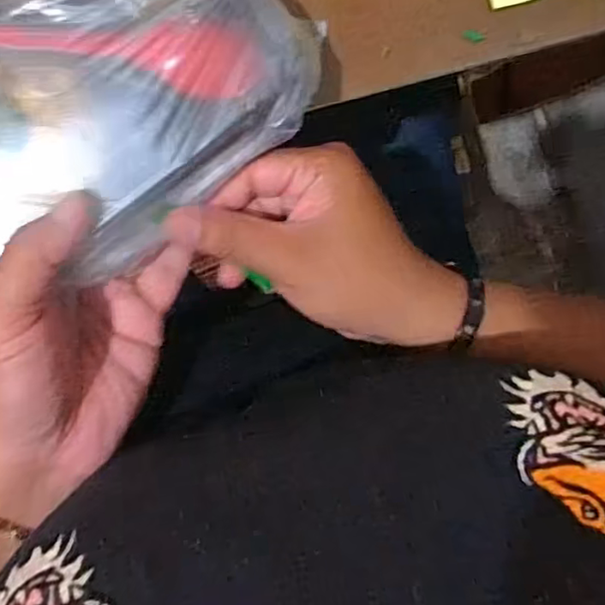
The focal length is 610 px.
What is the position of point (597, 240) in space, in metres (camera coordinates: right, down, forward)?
(0.459, -0.108, 1.017)

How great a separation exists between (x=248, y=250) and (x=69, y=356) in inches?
3.49

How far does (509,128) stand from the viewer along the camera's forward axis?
1.056 meters

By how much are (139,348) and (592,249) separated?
928 millimetres

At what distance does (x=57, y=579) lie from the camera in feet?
0.634

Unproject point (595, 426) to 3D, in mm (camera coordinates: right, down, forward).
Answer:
(93, 37, 219)

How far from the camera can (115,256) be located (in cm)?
25.8

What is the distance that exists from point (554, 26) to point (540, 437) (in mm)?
210

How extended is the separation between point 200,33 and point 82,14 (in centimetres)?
5.1

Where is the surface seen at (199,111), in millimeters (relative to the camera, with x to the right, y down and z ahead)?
(-44, -81, 245)

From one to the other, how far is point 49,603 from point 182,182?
0.154 metres

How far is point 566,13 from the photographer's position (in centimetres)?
30.8

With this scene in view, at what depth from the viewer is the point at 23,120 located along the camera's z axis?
23.2 cm

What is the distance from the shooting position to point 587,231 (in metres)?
1.027

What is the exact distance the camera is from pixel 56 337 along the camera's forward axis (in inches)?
9.77

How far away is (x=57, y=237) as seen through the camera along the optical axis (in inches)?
8.98

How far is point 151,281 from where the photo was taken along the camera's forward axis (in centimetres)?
28.4

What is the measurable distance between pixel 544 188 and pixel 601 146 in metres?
0.135
